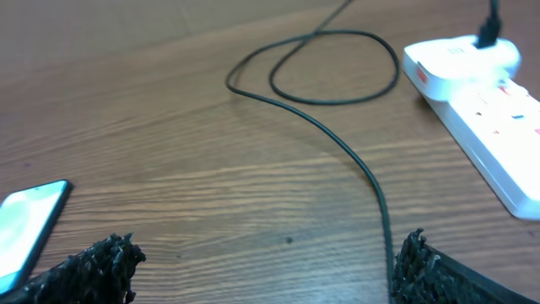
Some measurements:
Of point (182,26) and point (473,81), point (182,26) is lower.
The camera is 192 millimeters above the table.
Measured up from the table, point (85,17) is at 75 millimeters.
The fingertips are 102 millimeters off the table.
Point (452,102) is 26 millimeters above the table.
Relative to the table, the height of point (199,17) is 27 millimeters.
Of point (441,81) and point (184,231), point (441,81) is higher.
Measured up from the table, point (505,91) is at 27 millimeters.
